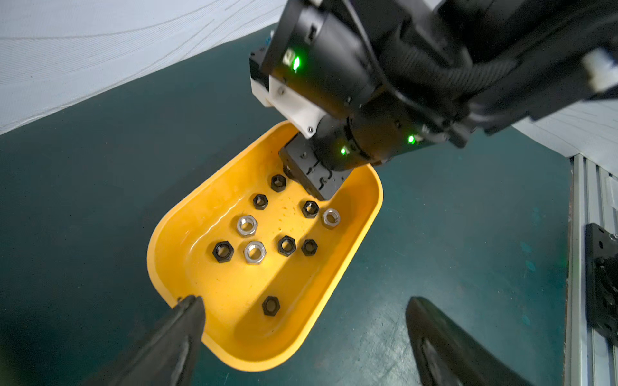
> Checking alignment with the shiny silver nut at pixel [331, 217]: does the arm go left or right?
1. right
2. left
1
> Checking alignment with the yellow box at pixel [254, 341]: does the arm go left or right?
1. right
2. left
2
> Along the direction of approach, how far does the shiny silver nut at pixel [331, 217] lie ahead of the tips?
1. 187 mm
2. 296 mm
1
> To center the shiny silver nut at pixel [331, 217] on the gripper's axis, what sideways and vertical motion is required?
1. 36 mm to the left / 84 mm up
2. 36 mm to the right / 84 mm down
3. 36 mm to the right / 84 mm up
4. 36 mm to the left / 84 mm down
2
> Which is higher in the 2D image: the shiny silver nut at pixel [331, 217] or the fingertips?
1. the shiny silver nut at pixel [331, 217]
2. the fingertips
1
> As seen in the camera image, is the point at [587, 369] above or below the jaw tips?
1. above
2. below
2
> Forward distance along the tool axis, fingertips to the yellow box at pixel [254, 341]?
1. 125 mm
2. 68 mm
2
